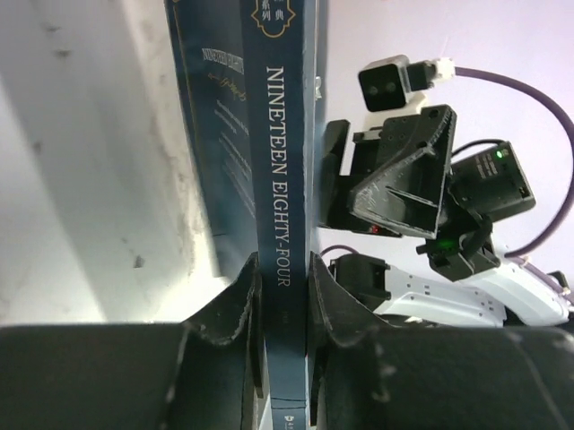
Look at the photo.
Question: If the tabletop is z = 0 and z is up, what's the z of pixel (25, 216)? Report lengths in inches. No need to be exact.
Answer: 0

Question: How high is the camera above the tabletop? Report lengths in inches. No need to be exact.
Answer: 6

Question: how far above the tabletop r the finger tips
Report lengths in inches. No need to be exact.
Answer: 4

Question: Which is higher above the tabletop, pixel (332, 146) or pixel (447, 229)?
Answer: pixel (447, 229)

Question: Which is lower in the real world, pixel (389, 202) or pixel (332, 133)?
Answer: pixel (332, 133)

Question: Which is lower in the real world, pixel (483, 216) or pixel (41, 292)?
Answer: pixel (41, 292)

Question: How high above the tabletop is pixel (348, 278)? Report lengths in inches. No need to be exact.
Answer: 4

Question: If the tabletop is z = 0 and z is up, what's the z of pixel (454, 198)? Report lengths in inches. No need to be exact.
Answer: 9

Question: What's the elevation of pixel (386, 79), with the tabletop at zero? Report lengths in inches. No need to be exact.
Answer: 6

